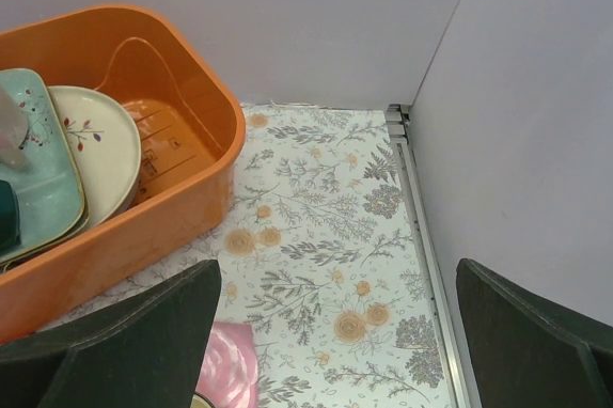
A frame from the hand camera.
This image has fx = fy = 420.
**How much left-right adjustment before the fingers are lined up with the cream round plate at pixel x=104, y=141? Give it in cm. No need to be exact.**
27 left

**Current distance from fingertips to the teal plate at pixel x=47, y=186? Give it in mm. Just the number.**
397

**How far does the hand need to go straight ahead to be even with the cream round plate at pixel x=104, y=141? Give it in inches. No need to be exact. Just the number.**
11

